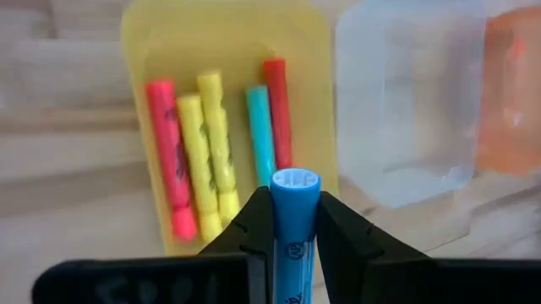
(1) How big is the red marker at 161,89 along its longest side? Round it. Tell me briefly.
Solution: Around 0.12 metres, longest side.
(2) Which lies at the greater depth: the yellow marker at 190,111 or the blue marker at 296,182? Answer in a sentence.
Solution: The yellow marker lies farther out.
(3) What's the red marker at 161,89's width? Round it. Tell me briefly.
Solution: Just about 0.02 metres.
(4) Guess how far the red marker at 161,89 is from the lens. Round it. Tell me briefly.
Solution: 0.19 metres from the camera.
